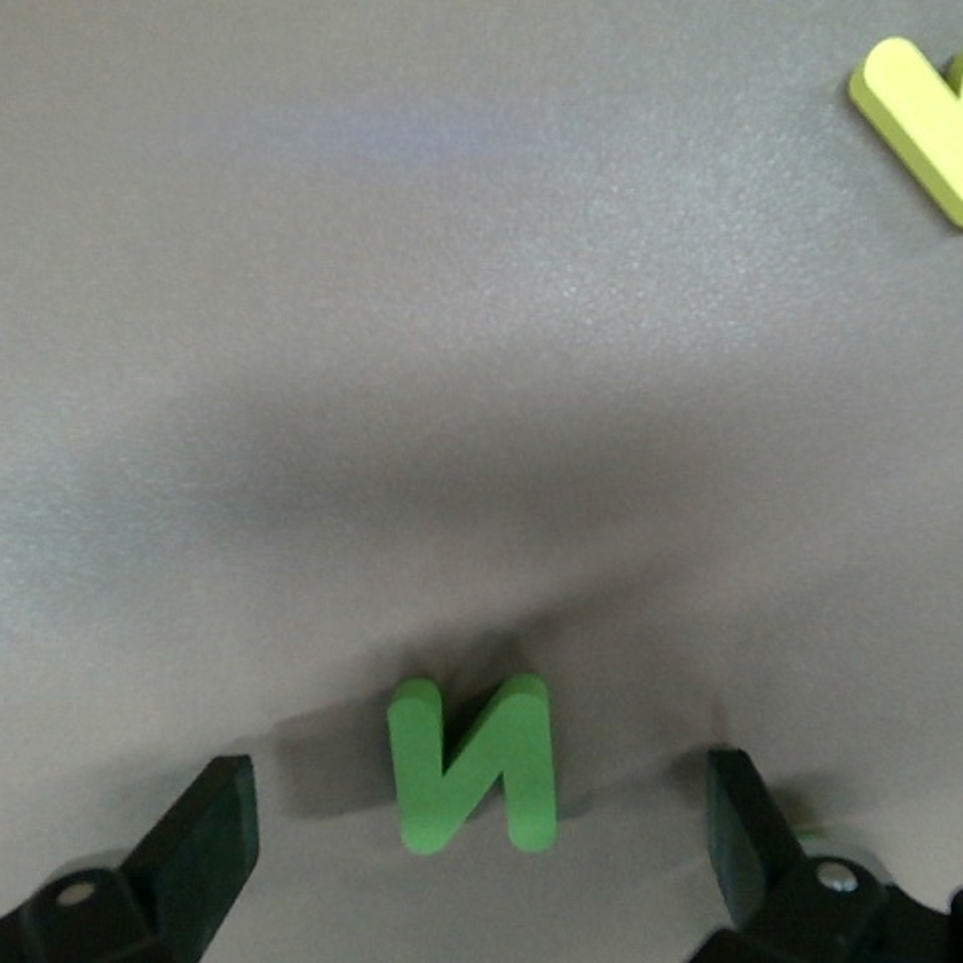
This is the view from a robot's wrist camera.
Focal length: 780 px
> What's the left-right, up-down, front-back correction to get the jaws on the green letter at (x=510, y=741)?
right 0.6 centimetres, up 1.6 centimetres, back 2.2 centimetres
